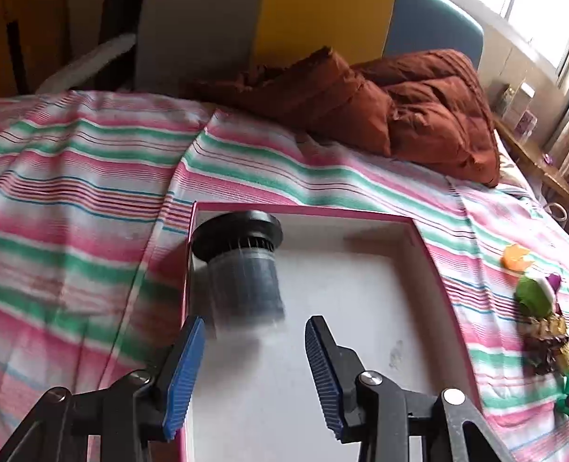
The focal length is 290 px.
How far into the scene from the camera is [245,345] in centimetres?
16.8

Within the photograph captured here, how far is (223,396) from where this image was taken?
5.69 inches

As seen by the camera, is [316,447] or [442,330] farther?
[442,330]

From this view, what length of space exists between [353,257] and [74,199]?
9.78 inches

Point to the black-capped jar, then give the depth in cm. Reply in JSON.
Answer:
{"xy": [242, 265], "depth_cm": 15.4}

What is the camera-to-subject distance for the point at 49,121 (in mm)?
278

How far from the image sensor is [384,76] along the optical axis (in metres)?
0.519

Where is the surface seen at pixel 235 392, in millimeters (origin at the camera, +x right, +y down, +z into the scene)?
(-27, 94, 148)

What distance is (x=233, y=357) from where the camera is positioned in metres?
0.162

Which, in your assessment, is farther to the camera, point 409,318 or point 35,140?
point 35,140

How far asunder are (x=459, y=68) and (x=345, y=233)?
55.5 centimetres

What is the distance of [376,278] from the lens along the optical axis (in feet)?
0.743

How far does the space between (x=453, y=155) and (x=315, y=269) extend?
31.1cm

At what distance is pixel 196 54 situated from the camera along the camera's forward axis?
2.411ft

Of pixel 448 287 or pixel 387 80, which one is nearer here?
pixel 448 287

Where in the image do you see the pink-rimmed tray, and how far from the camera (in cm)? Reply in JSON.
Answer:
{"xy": [425, 246], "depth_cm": 22.3}

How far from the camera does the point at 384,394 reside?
0.067 metres

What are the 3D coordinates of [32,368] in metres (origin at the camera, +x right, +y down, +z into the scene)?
(-0.162, 0.089, 0.117)

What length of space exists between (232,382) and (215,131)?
0.858 ft
